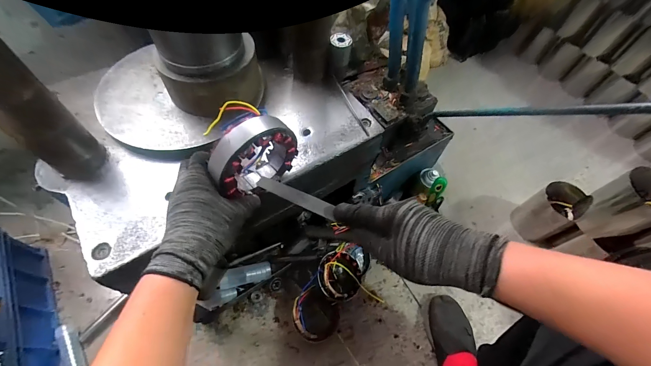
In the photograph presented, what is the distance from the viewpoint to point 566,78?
125.2cm

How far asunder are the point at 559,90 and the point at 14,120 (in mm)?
1702

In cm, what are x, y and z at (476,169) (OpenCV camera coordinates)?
(58.4, -5.4, 115.2)

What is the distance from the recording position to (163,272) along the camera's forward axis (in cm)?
28.6

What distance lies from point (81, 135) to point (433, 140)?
708 millimetres

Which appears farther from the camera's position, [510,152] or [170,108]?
[510,152]

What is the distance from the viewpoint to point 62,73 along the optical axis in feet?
2.67

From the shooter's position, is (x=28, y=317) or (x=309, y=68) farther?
(x=28, y=317)

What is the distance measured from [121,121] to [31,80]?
127 millimetres

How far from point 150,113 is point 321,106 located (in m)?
0.28

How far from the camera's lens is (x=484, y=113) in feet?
1.60

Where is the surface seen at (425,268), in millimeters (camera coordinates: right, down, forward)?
(96, 81, 285)

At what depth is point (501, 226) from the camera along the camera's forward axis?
0.92 m

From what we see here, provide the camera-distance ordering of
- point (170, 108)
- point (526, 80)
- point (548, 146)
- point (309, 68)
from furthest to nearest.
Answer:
1. point (526, 80)
2. point (548, 146)
3. point (309, 68)
4. point (170, 108)

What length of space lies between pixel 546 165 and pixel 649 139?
459mm

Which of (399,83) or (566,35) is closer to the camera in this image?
(399,83)

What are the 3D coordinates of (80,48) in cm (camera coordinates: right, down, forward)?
(-68.9, -37.9, 84.0)

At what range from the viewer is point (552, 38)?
1.26 metres

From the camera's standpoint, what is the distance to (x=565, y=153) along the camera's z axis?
106.6 cm

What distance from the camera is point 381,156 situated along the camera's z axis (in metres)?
0.70

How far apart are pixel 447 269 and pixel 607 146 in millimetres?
1445

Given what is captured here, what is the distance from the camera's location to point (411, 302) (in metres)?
0.79

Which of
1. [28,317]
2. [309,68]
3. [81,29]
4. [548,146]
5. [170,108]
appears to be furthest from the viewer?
[548,146]
